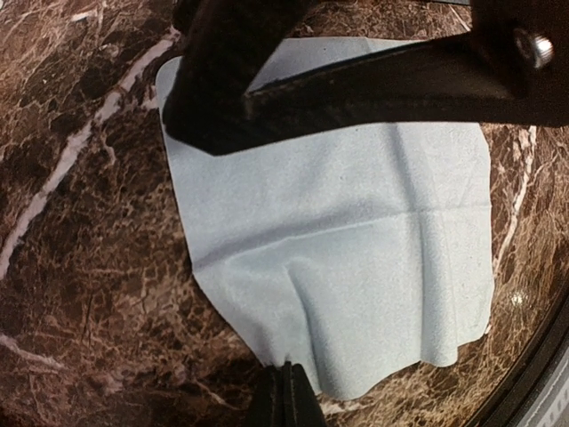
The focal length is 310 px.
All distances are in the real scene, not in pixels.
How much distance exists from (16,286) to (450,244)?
16.5cm

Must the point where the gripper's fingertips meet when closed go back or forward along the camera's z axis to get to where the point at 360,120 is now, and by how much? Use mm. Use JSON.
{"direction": "back", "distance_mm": 39}

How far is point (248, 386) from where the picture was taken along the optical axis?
0.305 ft

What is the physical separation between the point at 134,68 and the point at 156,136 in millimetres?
28

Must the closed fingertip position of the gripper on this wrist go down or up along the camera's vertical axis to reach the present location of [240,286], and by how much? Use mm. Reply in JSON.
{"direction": "up", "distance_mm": 32}

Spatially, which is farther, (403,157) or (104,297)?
(403,157)

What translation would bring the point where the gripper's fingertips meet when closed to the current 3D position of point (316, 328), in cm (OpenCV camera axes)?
(1.1, -1.6, 0.4)

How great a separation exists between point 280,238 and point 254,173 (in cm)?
2.2

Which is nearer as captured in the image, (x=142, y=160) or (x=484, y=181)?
(x=142, y=160)

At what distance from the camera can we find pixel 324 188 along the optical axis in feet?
0.33

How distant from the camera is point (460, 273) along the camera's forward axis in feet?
0.36

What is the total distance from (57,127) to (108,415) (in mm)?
103

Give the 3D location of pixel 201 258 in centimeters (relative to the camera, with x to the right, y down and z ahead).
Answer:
(-2.3, 1.3, 9.1)

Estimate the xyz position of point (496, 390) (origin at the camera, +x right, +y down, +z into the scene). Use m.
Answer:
(0.121, 0.097, 0.119)

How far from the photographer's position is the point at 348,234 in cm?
10.1

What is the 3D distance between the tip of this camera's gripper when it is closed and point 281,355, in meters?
0.008

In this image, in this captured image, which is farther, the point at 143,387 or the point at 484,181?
the point at 484,181

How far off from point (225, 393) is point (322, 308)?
4.5 cm

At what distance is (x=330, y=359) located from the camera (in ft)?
0.32

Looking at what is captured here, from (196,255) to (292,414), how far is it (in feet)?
0.18

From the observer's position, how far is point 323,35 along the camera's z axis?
10.4cm

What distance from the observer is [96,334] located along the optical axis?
0.08 m

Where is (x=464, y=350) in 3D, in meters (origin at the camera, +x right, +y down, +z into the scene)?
(0.086, 0.062, 0.113)

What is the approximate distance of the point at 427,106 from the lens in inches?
1.83

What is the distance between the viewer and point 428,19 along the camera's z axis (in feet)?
0.38
